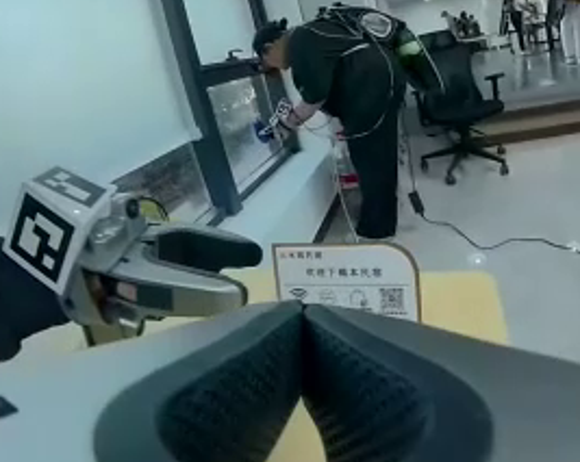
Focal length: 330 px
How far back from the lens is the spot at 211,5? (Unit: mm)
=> Approximately 1472 mm.
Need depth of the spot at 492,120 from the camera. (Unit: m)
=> That's 2.387 m.
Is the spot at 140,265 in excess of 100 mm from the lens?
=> yep
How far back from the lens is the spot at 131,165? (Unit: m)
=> Roughly 1.140 m from the viewpoint.
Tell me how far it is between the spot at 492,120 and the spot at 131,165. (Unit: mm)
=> 2714 mm or so.
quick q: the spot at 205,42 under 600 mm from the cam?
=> nope
